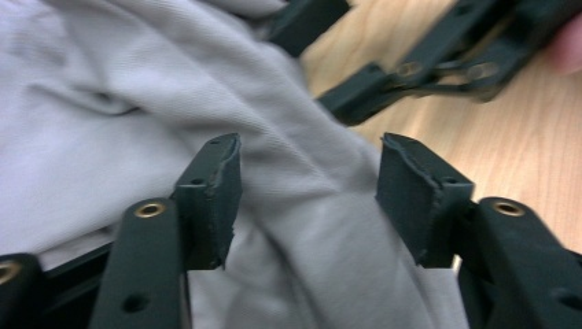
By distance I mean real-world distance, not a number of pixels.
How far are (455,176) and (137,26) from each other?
0.13 m

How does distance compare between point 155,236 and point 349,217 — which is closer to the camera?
point 155,236

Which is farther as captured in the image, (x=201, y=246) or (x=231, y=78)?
(x=231, y=78)

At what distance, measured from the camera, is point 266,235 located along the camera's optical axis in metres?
0.10

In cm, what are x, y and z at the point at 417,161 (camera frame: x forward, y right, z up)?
(8.3, 3.5, 0.1)

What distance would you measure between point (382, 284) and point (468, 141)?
99mm

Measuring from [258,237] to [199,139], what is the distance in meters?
0.04

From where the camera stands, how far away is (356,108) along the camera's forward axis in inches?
4.42

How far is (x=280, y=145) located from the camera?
10.3cm

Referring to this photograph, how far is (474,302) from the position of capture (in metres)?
0.07

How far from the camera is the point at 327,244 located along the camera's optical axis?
98mm

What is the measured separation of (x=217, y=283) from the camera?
0.10 metres

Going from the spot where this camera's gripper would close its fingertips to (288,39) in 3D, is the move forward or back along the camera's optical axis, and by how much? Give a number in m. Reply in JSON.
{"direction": "forward", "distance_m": 0.028}

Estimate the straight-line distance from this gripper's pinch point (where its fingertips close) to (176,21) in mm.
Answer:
78

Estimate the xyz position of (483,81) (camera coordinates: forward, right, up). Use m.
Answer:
(0.094, 0.061, 0.026)

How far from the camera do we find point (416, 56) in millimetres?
100

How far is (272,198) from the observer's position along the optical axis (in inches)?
4.03

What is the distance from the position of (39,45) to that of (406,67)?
6.57 inches

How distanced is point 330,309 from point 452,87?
0.09m

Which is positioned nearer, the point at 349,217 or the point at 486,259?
the point at 486,259

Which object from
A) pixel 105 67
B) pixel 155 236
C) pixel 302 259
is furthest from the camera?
pixel 105 67

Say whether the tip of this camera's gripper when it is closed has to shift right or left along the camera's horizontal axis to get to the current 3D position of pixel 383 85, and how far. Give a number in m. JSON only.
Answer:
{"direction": "right", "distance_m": 0.026}

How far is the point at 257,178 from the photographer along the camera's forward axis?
0.10 meters

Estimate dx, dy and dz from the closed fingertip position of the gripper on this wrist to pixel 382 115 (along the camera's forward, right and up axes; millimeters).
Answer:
(45, 38, 28)

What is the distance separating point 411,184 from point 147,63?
4.14 inches

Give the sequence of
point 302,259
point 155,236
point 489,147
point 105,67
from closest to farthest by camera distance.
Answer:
point 155,236 → point 302,259 → point 105,67 → point 489,147

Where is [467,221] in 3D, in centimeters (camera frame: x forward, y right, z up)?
(7.4, 4.4, -1.4)
